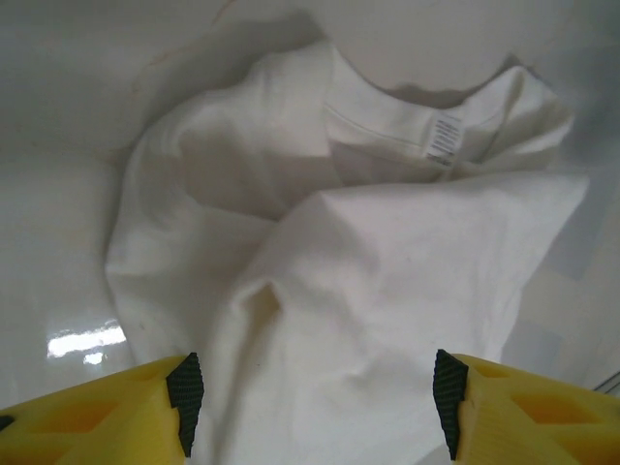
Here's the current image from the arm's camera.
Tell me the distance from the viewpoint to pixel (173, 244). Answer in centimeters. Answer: Close to 15 centimeters.
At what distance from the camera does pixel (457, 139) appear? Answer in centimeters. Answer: 20 centimeters or so.
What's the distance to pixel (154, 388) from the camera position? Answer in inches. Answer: Around 3 inches.
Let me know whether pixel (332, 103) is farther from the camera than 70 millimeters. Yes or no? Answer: Yes.
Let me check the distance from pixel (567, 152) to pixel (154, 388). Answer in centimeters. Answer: Just about 32 centimeters.
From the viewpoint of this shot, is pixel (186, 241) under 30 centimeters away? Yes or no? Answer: Yes.
